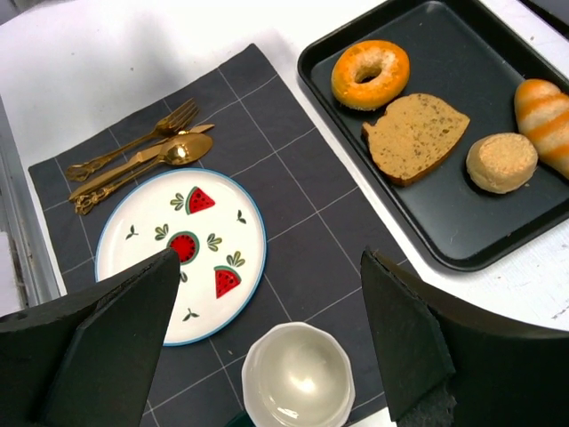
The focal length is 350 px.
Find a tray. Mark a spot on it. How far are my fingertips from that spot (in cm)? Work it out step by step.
Where the fingertips would meet: at (269, 257), depth ≈ 14.9 cm
Tray: at (471, 61), depth ≈ 43.0 cm
Forward = object depth − fingertip depth = 43.0 − 14.9 = 28.1 cm
Right of the fingertips ≈ 24.0 cm
Down from the fingertips ≈ -21.3 cm
Straight-line distance = √(forward² + right² + down²) = √(28.1² + 24.0² + (-21.3)²) = 42.7 cm
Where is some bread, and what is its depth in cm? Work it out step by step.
Location: (412, 140)
Edge pixels: (376, 163), (451, 106)
Span in pixels = √((451 − 376)² + (163 − 106)²) = 94 px
Actual span ≈ 10.9 cm
Depth = focal length × actual span ÷ span in pixels = 350 × 10.9 ÷ 94 = 40.6 cm
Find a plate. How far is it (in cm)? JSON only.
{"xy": [194, 211], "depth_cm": 42.3}
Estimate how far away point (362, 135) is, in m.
0.423
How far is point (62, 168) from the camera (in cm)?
48.3
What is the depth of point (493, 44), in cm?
42.8
